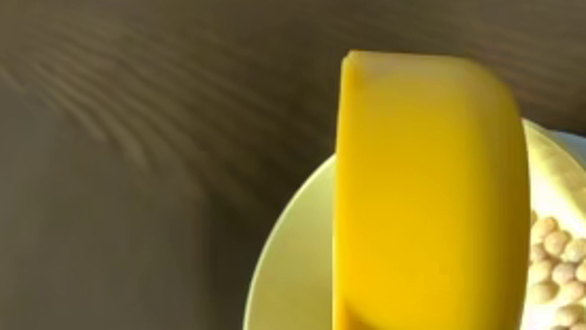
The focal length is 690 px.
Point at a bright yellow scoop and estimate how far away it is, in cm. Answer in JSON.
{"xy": [429, 199], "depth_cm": 9.8}
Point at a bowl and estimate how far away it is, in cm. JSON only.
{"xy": [288, 322], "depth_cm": 23.0}
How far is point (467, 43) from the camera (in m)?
0.312
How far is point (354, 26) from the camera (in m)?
0.360
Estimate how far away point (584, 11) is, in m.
0.280
